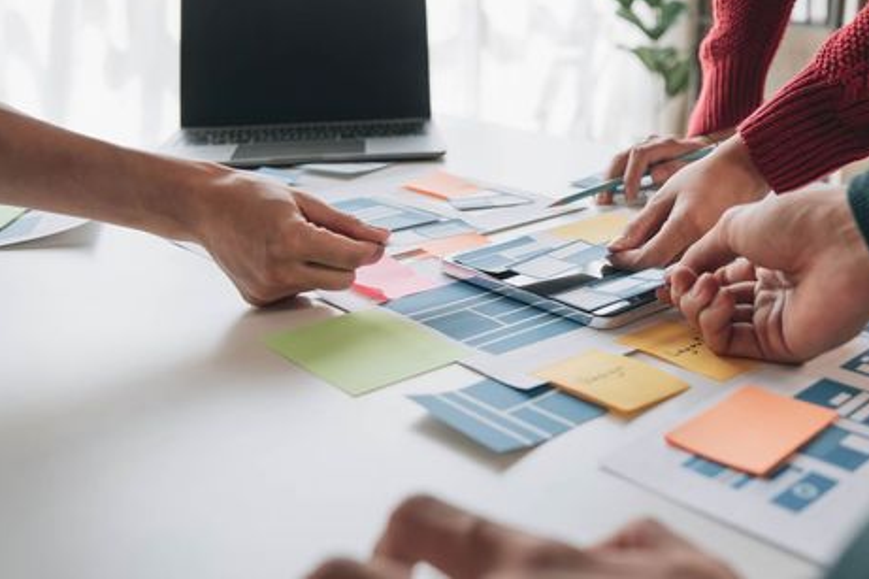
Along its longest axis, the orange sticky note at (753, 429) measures 8.6 cm.
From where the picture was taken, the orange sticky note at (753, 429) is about 65.2 cm away.
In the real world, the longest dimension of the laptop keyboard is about 22.7 cm.
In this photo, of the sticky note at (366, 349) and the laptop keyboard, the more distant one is the laptop keyboard.
